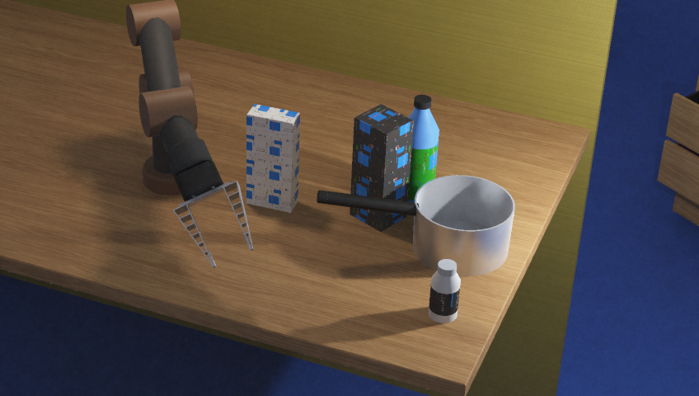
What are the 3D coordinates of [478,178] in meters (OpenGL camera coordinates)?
(0.224, 0.034, -2.569)

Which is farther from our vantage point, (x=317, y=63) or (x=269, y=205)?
(x=317, y=63)

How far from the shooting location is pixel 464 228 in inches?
102.31

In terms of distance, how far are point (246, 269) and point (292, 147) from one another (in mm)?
230

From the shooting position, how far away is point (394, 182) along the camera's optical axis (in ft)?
8.376

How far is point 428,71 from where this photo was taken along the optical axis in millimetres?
2975

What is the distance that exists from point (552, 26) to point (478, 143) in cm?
26.2

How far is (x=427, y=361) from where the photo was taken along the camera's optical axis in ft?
7.551

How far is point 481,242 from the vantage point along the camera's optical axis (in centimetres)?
245.2

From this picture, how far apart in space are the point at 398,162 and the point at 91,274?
1.813 ft

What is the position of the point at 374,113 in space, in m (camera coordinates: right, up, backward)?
(0.043, 0.145, -2.530)

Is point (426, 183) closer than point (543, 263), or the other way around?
point (426, 183)

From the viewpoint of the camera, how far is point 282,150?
8.394 ft

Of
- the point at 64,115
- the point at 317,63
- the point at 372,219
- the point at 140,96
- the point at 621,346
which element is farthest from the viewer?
the point at 621,346

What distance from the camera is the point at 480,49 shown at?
9.531 ft

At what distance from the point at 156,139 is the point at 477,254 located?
61.0 cm

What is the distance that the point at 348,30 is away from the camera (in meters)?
2.994

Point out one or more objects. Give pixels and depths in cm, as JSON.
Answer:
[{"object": "box", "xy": [272, 157], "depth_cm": 257.3}, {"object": "bottle", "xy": [444, 292], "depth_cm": 234.8}]
